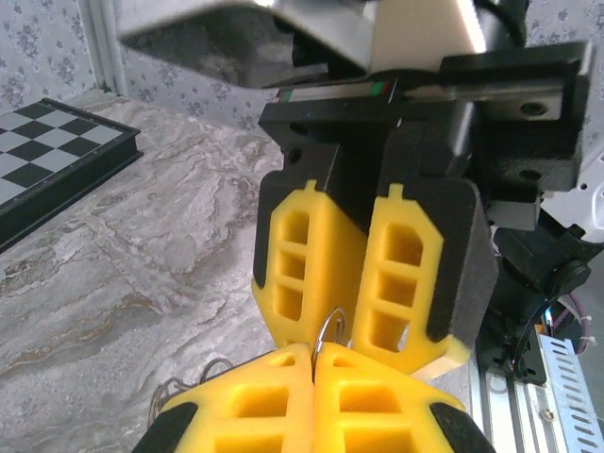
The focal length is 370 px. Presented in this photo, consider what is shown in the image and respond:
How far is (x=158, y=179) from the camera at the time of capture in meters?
0.541

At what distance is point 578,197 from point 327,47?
1.148 feet

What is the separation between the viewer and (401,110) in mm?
100

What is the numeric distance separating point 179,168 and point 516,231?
0.464 m

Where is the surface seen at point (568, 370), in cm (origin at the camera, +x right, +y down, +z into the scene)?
(29.1, 15.9, 40.6)

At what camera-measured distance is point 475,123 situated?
9.4 centimetres

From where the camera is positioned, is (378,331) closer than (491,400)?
Yes

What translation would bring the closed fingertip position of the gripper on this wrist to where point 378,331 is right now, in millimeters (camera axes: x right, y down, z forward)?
(18, -7, 7)

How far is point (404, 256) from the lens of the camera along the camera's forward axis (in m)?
0.101

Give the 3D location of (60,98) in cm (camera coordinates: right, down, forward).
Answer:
(-46.1, -24.1, 68.8)

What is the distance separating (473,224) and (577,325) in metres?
0.491

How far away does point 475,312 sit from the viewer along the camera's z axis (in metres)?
0.104

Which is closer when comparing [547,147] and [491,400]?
[547,147]

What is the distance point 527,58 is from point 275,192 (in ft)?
0.249

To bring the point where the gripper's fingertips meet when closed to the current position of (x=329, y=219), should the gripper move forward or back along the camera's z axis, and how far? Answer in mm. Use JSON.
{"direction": "forward", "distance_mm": 19}

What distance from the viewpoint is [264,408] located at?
0.072m

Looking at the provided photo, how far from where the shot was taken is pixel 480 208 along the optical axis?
90 mm

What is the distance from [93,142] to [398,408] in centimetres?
57.3

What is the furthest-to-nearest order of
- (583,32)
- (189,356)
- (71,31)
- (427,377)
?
(71,31)
(583,32)
(189,356)
(427,377)

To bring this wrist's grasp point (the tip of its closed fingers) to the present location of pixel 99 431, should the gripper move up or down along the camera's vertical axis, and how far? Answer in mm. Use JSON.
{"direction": "down", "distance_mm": 130}

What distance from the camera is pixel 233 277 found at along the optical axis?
0.432 meters

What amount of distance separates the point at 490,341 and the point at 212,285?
1.040 ft

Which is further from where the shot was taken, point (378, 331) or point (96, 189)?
point (96, 189)

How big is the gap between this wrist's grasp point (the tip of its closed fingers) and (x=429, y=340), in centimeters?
3.0

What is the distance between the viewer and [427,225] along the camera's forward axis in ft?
0.298

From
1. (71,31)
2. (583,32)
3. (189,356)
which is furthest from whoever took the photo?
(71,31)

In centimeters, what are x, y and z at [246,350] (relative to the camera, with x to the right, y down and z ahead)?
(-5.9, 12.3, 36.7)
